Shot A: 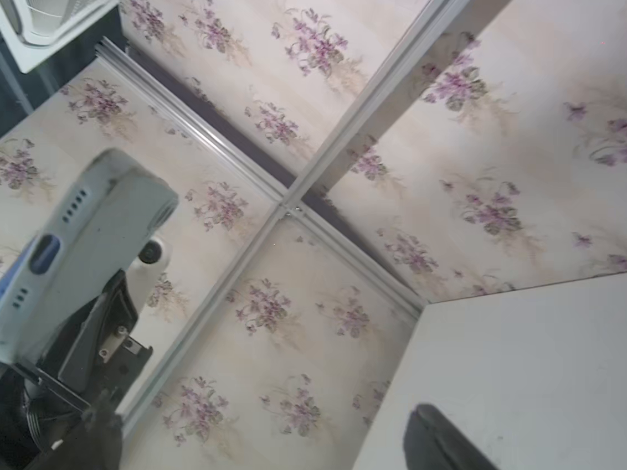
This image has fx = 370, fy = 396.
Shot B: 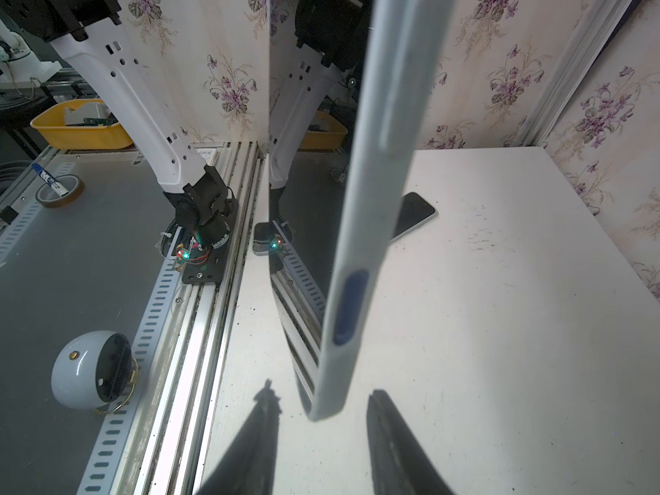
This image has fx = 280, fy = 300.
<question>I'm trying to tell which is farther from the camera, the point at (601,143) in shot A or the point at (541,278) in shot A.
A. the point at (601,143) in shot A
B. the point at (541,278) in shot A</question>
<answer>B. the point at (541,278) in shot A</answer>
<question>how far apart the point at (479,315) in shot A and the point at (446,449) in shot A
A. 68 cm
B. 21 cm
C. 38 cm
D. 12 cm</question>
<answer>A. 68 cm</answer>
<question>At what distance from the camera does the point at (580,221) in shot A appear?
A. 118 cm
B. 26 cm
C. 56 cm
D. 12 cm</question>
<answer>C. 56 cm</answer>
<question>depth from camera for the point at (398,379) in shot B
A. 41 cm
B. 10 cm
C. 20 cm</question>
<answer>A. 41 cm</answer>
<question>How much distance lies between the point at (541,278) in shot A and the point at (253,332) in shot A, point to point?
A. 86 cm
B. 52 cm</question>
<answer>B. 52 cm</answer>
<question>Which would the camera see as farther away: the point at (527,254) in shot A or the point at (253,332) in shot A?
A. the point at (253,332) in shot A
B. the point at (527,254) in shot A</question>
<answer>A. the point at (253,332) in shot A</answer>
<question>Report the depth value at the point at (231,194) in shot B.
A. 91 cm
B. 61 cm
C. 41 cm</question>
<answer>B. 61 cm</answer>
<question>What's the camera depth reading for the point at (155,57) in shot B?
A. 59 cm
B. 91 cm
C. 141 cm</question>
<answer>A. 59 cm</answer>
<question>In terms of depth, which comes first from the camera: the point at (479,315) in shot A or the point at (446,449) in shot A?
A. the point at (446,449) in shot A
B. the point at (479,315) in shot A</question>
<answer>A. the point at (446,449) in shot A</answer>
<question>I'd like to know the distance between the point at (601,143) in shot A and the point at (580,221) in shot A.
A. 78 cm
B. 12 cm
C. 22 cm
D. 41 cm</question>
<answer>B. 12 cm</answer>
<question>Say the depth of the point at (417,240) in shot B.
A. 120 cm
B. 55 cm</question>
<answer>B. 55 cm</answer>
